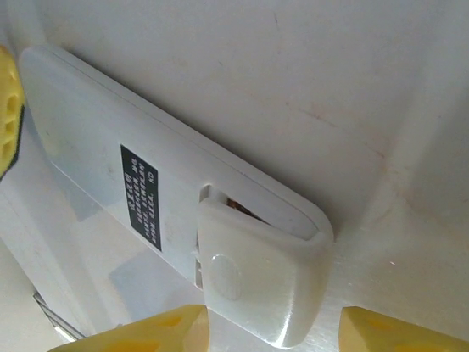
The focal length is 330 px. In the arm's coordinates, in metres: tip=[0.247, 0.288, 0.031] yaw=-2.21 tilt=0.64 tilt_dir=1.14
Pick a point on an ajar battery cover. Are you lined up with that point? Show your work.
Ajar battery cover: pixel (255, 287)
Going straight down, the gripper lands at: (274, 321)
Error right in the image ≈ -0.006 m
Error up in the image ≈ 0.011 m
Image right, in the arm's axes = (cos(yaw), sin(yaw)) = (cos(-2.21), sin(-2.21)) = (-0.597, -0.803)
Image up, in the arm's axes = (-sin(yaw), cos(yaw)) = (0.803, -0.597)
Move = error right × image right + error up × image up = -0.006 × (-0.597, -0.803) + 0.011 × (0.803, -0.597) = (0.012, -0.002) m
Target = tip + move = (0.247, 0.288) + (0.012, -0.002) = (0.259, 0.286) m
Distance to move = √(0.012² + (-0.002)²) = 0.012 m
Lined up (within 0.02 m)? 0.012 < 0.02, so yes
